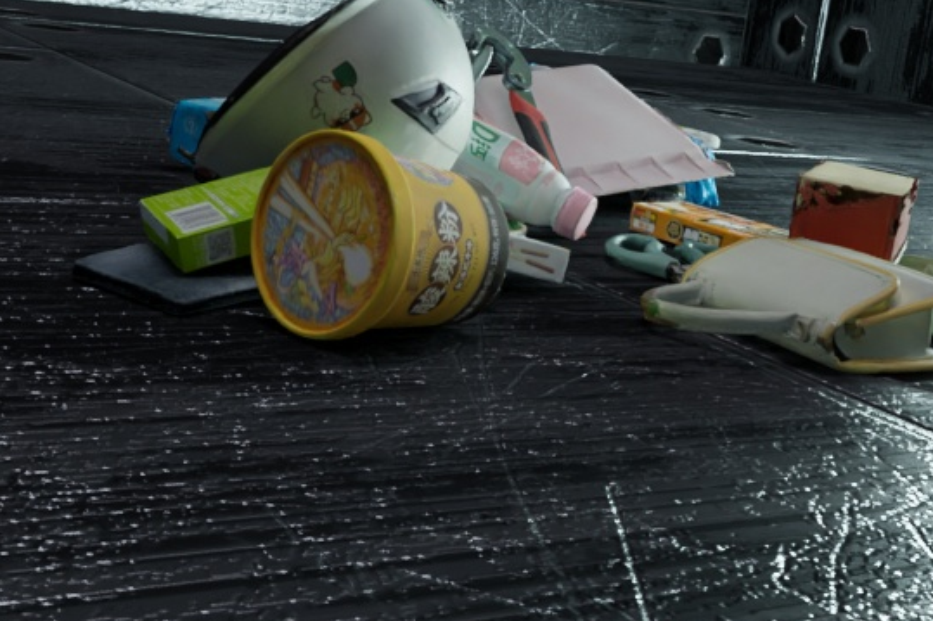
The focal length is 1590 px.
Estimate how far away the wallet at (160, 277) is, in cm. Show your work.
Endpoints: (73, 263), (257, 296)
Real size ≈ 11.5 cm
Size in pixels = √((257 - 73)² + (296 - 263)²) = 187 px
Depth = focal length × real size / size in pixels = 1590 × 11.5 / 187 = 97.8 cm
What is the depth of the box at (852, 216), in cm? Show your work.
Endpoints: (795, 194), (910, 221)
Real size ≈ 9.5 cm
Size in pixels = √((910 - 795)² + (221 - 194)²) = 118 px
Depth = focal length × real size / size in pixels = 1590 × 9.5 / 118 = 128.0 cm
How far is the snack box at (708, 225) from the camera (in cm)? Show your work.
Endpoints: (631, 208), (788, 234)
Real size ≈ 13.7 cm
Size in pixels = √((788 - 631)² + (234 - 208)²) = 159 px
Depth = focal length × real size / size in pixels = 1590 × 13.7 / 159 = 137.0 cm
